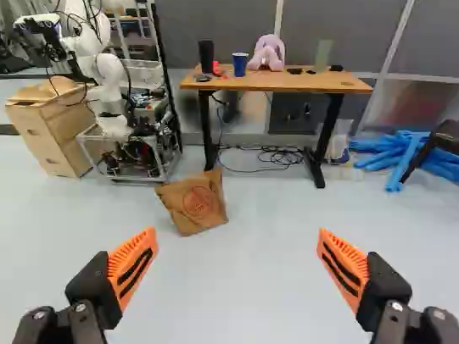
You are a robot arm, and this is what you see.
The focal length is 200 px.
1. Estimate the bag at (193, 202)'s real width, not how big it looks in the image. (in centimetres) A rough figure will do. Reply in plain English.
It measures about 30 centimeters.
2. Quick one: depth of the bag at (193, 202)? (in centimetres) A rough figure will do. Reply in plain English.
The depth is 114 centimeters.
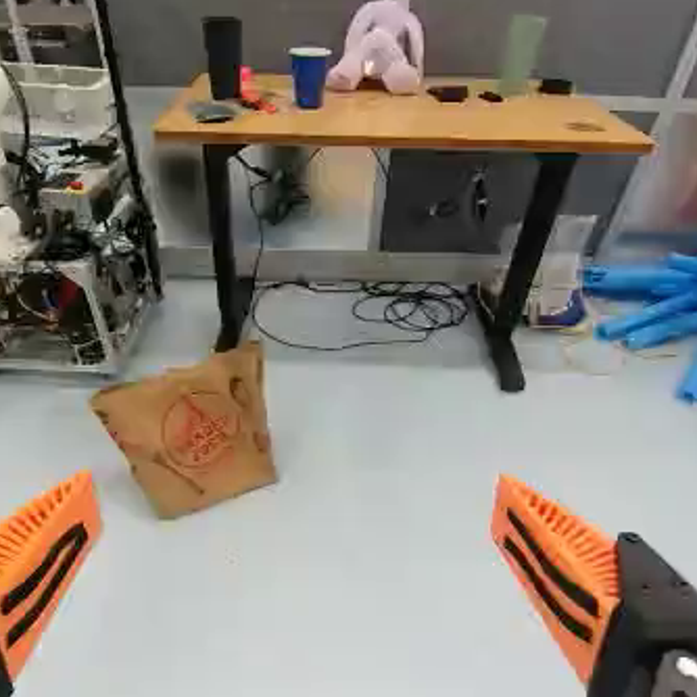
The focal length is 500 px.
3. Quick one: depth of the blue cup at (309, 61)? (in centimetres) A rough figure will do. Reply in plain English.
The depth is 109 centimeters.
